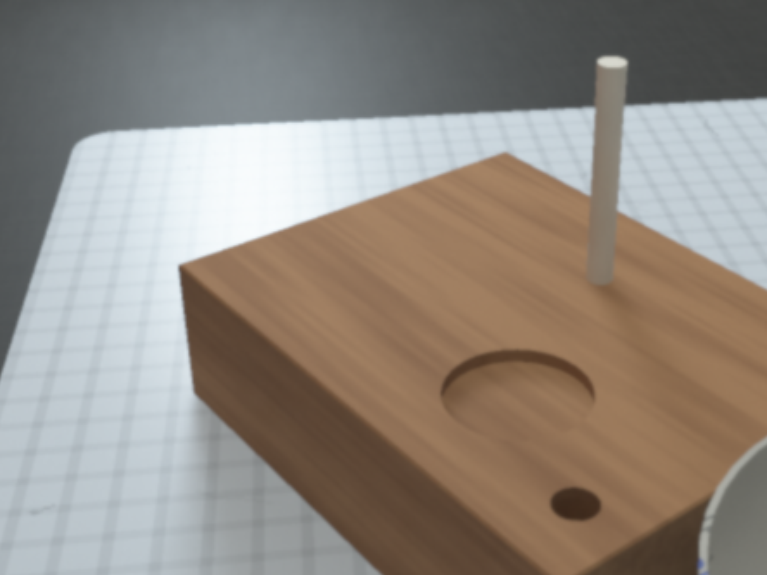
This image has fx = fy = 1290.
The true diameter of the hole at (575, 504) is 0.9 centimeters.
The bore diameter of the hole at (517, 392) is 2.9 centimeters.
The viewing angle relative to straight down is 59°.
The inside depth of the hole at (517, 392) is 0.3 centimeters.
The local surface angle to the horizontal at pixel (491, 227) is 0°.
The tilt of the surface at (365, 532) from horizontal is 90°.
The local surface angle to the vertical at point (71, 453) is 90°.
